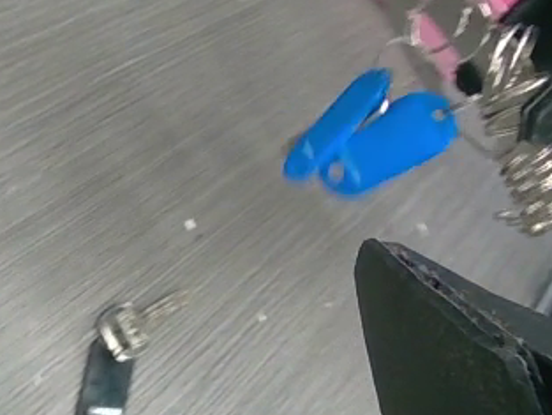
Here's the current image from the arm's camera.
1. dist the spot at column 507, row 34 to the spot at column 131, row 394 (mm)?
Approx. 211 mm.
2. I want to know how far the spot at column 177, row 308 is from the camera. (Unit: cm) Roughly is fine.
Approx. 34 cm.
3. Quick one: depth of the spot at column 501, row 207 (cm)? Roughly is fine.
Approx. 55 cm.
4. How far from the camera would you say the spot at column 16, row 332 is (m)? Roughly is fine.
Approx. 0.28 m.
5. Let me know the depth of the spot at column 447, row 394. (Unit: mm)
Approx. 108 mm.
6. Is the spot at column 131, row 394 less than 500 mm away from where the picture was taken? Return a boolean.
True
